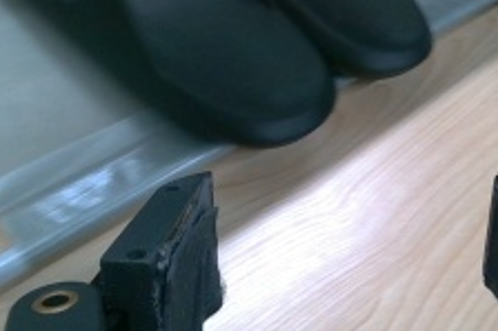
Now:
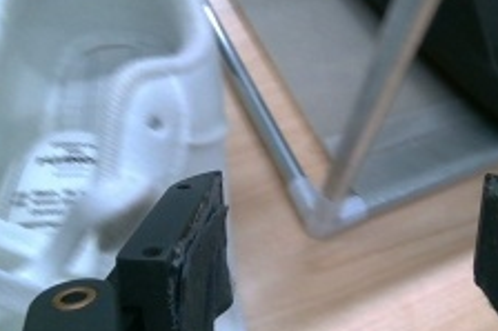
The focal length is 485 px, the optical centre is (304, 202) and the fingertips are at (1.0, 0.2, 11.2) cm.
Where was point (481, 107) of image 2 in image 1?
[169, 114]
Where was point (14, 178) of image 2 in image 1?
out of view
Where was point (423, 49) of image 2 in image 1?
[101, 62]
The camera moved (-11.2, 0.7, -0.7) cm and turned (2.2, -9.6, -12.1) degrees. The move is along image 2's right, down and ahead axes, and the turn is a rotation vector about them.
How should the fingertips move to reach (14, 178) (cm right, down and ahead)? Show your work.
Match in image 1: out of view, so can't triangulate
Depth by eye ≈ 15.1 cm
Right of the camera = (x - centre x) · depth / focal length = (14 - 304) · 15.1 / 485 = -9.0 cm
Down from the camera = (y - centre y) · depth / focal length = (178 - 202) · 15.1 / 485 = -0.7 cm
Offset = (right, down, depth) - fingertips = (-9.0, -0.7, 15.1) - (1.0, 0.2, 11.2) = (-10.0, -0.9, 3.9) cm
Would closing now pinch that exact spot? no
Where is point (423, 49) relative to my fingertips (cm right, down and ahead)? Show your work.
Match in image 1: (101, 62)
Lens distortion: small
Without the rotation = (101, 62) rotated by (-2.2, 9.6, 12.1) degrees = (221, 59)
Disparity in x = 221 - 423 = -202 px
Pixels from centre = 221 - 304 = -83 px
Depth = (focal length · move right - pixels from centre · move ahead) / disparity = (485 · (-11.2) - (-83) · (-0.7)) / (-202) = (-5432 - 58.1) / (-202) = -5490.1 / (-202) = 27.2 cm
Right of the camera = (x - centre x) · depth / focal length = (423 - 304) · 27.2 / 485 = 6.7 cm
Down from the camera = (y - centre y) · depth / focal length = (49 - 202) · 27.2 / 485 = -8.6 cm
Offset = (right, down, depth) - fingertips = (6.7, -8.6, 27.2) - (1.0, 0.2, 11.2) = (5.7, -8.8, 16.0) cm
Would closing now pinch that exact spot? no
